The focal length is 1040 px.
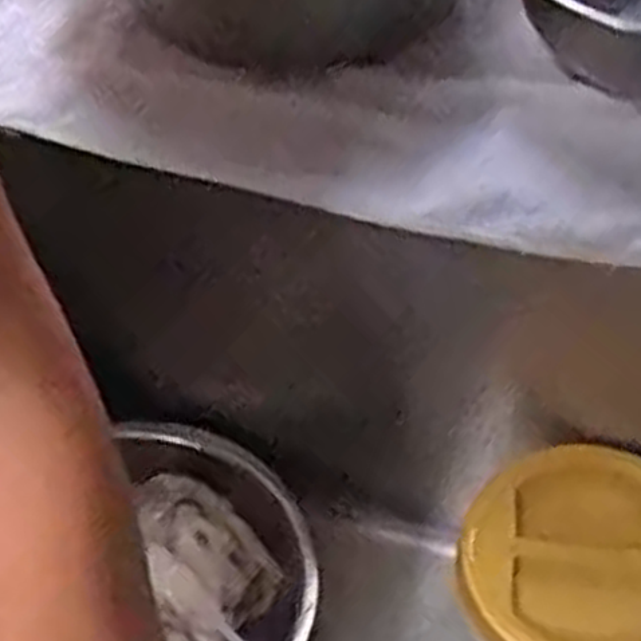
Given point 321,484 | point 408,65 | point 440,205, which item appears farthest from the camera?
point 321,484

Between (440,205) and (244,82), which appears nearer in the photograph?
(440,205)

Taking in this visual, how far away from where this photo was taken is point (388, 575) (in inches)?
27.41

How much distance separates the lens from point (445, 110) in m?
0.533

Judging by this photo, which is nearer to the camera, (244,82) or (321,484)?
(244,82)

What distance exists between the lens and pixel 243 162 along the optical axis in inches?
20.82

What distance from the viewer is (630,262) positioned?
0.473 metres

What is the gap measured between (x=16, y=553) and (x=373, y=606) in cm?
38.7

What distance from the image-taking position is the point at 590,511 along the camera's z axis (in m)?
0.563

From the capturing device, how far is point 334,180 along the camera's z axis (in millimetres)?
520

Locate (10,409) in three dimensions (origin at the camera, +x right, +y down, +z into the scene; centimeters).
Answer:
(-9.7, 2.8, 32.9)

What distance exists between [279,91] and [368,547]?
0.319m

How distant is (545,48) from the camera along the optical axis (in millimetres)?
546

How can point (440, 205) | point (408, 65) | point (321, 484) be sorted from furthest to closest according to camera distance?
1. point (321, 484)
2. point (408, 65)
3. point (440, 205)

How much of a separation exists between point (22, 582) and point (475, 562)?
10.72 inches

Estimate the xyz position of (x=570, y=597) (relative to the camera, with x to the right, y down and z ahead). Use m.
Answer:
(0.132, 0.146, 0.530)

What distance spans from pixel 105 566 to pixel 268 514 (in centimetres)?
30.6

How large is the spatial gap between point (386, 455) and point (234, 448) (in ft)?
0.334

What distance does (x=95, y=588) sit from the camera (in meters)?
0.365

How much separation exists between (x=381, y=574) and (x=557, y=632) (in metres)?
0.192

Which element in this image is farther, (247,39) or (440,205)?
(247,39)

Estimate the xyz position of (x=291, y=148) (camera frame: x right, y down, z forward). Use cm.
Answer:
(-1.4, -8.5, 53.4)

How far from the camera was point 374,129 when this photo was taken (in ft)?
1.759
